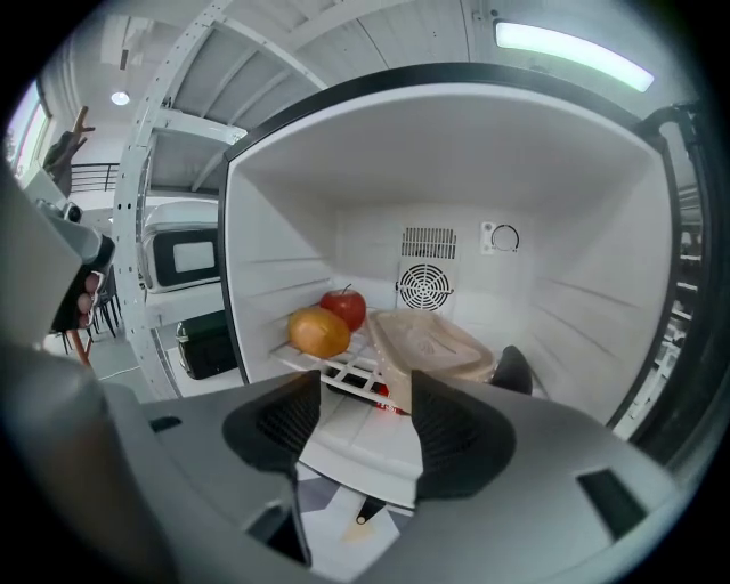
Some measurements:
What distance is the spot at (222, 216) from the camera at (centimeters)? Just the number.
14.6
Give me the range from the camera to the spot at (325, 251). In centimeters, please. Just the number.
29.9
How far apart, point to point, are the spot at (276, 314) and the red apple located at (343, 305) (centimeters)? Just the number.
10.0
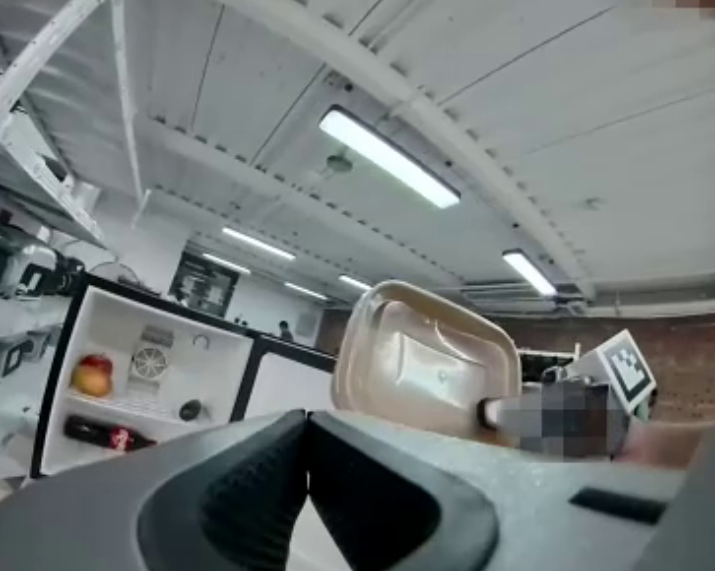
What distance is the container located at (428, 355) from the camera at (centimeters)? Just the number.
21.7
Give me the range from the camera to the spot at (390, 136). In centimeters, please. Just the number.
217.9
How far apart, point to point, are the spot at (560, 115) and the fridge located at (150, 380) (centimeters)? Just the number.
243.4
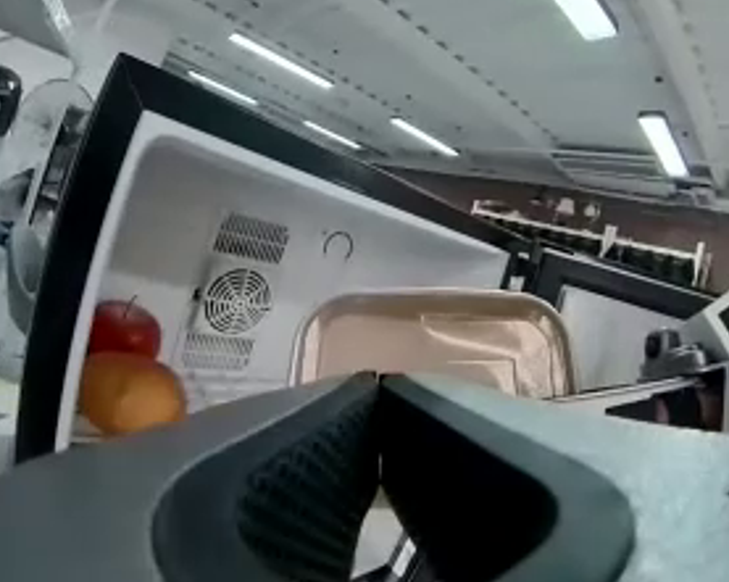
What distance is the spot at (419, 64) from the camera at (centimeters)? Just the number.
321.0
Give me the range from the camera to the container located at (432, 341). In centimeters, please. Just the number.
21.6
How far apart, point to point, are the container located at (432, 341) and the spot at (425, 248) (centimeters)? Just the number.
29.0
